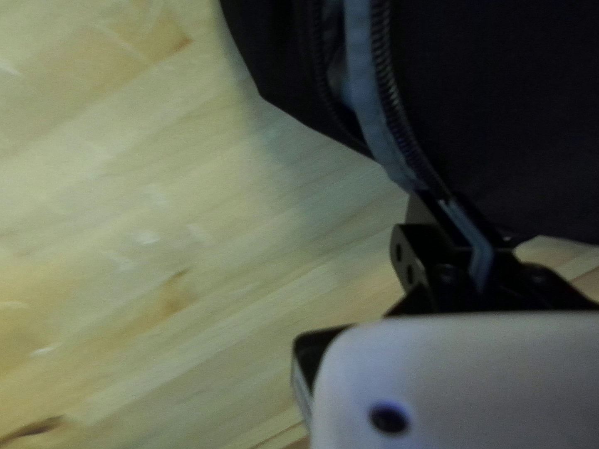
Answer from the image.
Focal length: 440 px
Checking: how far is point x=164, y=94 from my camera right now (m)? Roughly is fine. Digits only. 0.20
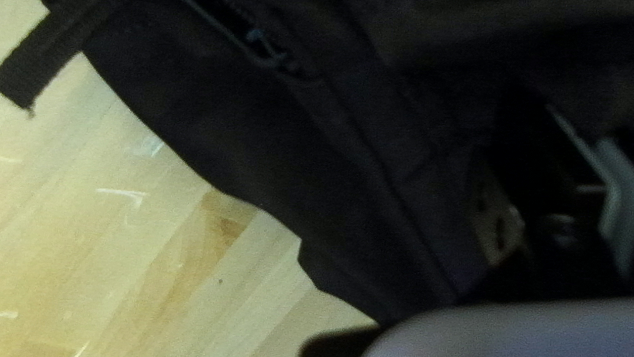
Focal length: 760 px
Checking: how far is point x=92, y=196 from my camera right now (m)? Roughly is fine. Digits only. 0.26
